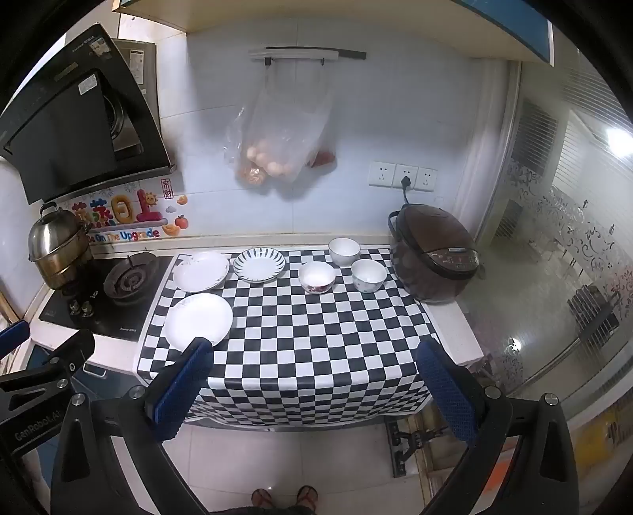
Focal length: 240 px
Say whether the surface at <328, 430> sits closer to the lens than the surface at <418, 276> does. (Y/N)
N.
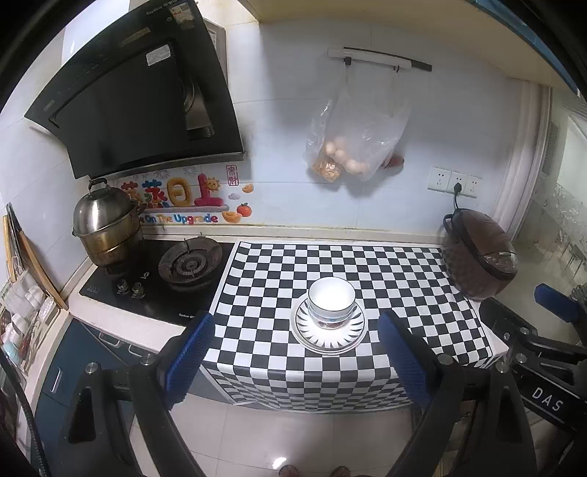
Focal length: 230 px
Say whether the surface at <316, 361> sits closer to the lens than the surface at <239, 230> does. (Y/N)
Y.
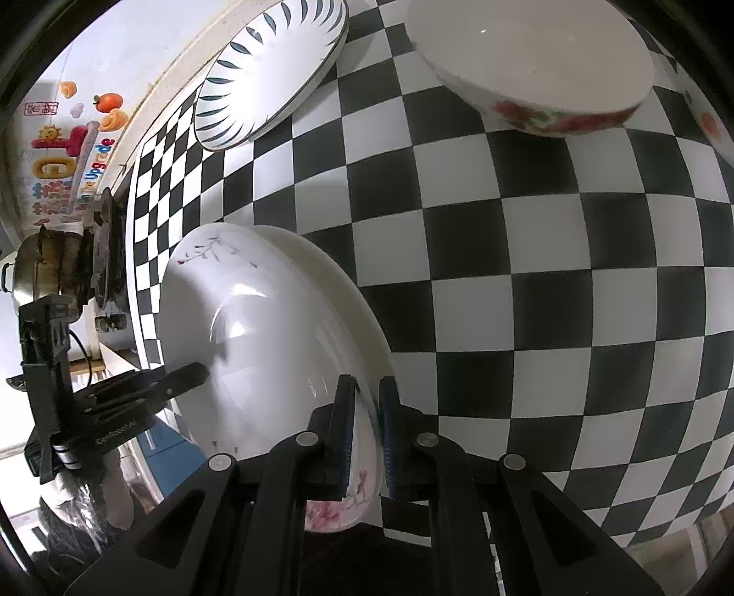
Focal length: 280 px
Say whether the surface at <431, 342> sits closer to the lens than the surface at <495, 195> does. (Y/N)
N.
